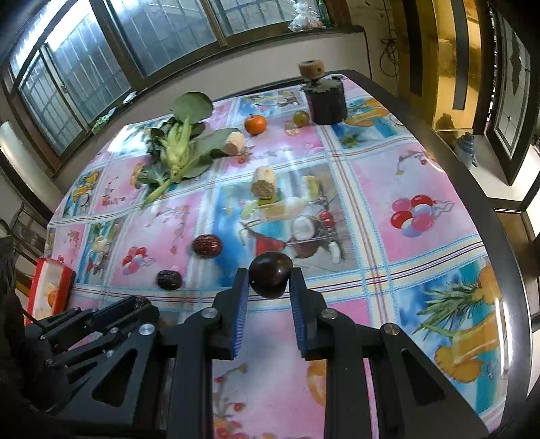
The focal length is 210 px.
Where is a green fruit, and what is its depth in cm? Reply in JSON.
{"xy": [300, 118], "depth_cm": 24.5}
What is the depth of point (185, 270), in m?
0.170
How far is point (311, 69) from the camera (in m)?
0.193
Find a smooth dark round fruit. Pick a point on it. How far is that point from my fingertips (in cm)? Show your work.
Where the fingertips would meet: at (269, 279), depth: about 12.9 cm
Smooth dark round fruit: at (270, 268), depth: about 10.7 cm
Forward = object depth - fingertip depth = 10.7 - 12.9 = -2.2 cm
Right of the fingertips: about 0.1 cm
Down from the fingertips: about -1.2 cm
Total distance = sqrt(forward^2 + right^2 + down^2) = sqrt((-2.2)^2 + 0.1^2 + (-1.2)^2) = 2.5 cm
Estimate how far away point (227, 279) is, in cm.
15.4
